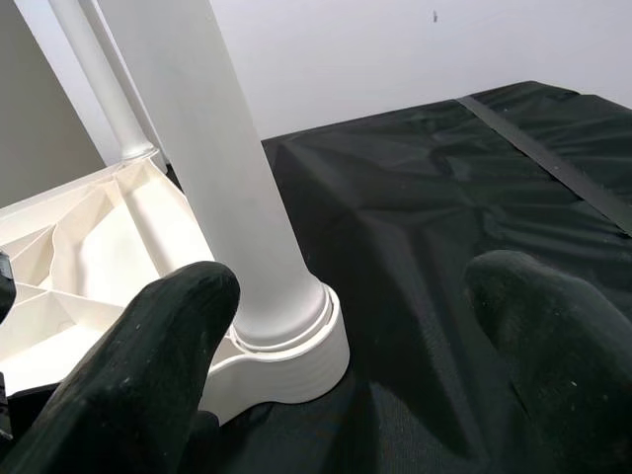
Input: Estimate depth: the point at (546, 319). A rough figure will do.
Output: I'd estimate 7 cm.
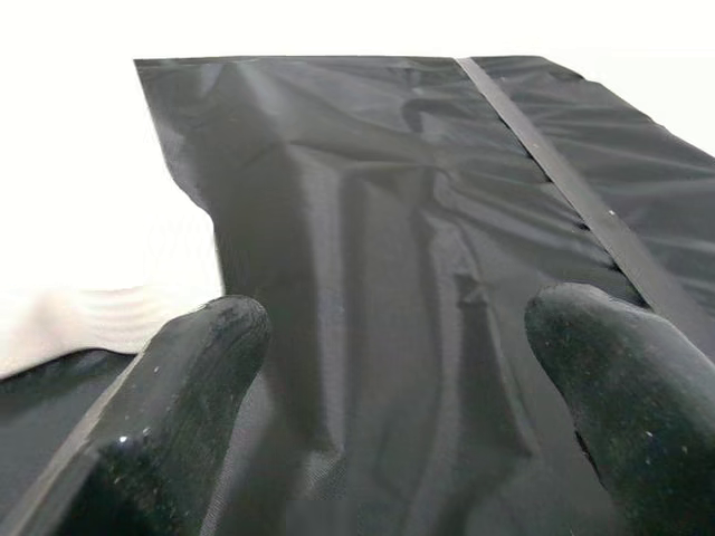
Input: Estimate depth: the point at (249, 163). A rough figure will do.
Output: I'd estimate 29 cm.
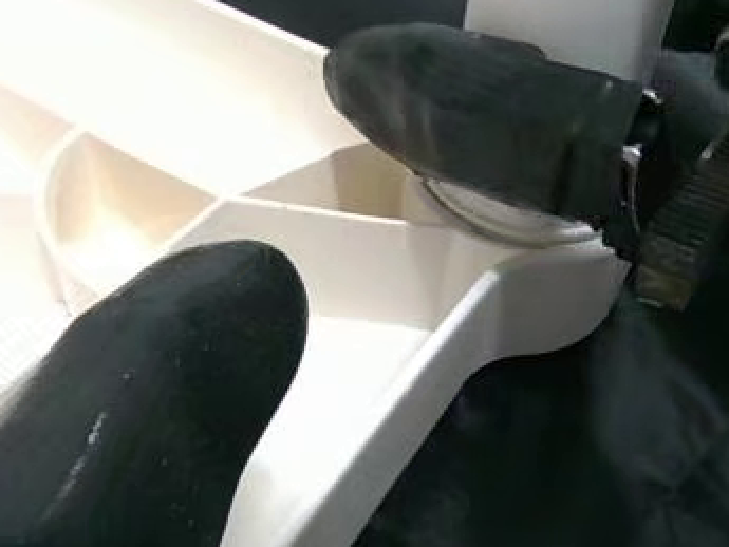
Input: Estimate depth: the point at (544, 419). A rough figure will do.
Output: I'd estimate 18 cm.
